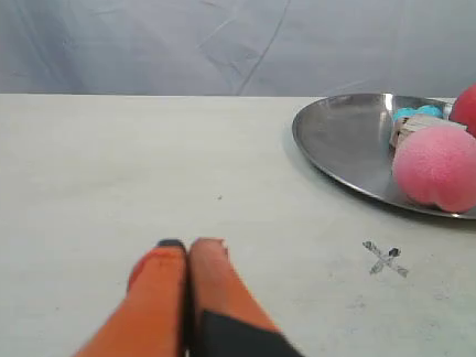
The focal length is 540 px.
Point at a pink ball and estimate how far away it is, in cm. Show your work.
Location: (442, 168)
Endpoints: (433, 203), (454, 128)
Span in the image = √((454 − 433)² + (203 − 128)²) = 78 px
Real span ≈ 6.8 cm
Distance = focal length × real span ÷ span in the image = 540 × 6.8 ÷ 78 = 47.1 cm
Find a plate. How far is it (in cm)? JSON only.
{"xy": [342, 132], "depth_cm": 62.0}
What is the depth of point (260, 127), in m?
0.628
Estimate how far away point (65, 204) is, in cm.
48.2
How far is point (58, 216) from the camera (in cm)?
46.7
